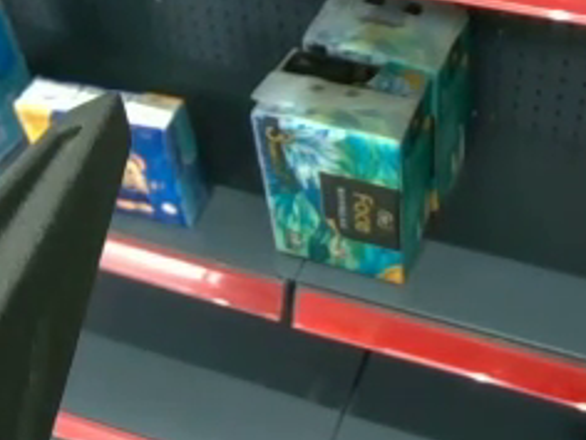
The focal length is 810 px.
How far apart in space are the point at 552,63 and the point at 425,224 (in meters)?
0.215

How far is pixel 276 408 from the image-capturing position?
1.033m

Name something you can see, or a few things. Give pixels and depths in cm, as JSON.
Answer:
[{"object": "teal box", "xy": [363, 128], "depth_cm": 63.4}]

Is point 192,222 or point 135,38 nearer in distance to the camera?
point 192,222

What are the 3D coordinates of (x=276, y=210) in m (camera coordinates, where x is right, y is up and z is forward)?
(-0.011, 0.010, 0.738)

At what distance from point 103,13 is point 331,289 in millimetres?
472

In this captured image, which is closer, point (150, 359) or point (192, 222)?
point (192, 222)

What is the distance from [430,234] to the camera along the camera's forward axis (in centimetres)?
78.8

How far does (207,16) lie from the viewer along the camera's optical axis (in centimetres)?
92.9

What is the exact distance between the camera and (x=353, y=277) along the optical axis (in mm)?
756

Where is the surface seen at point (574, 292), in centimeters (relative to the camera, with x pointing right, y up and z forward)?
(26.0, -6.6, 73.3)

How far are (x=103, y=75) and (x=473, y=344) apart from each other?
0.527 meters

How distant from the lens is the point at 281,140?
0.670 m

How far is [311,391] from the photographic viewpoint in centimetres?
104.7

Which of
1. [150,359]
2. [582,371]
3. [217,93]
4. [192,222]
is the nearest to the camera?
[582,371]

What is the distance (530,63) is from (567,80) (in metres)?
0.043

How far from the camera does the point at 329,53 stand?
2.289ft

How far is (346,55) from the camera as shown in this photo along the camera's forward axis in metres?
0.696
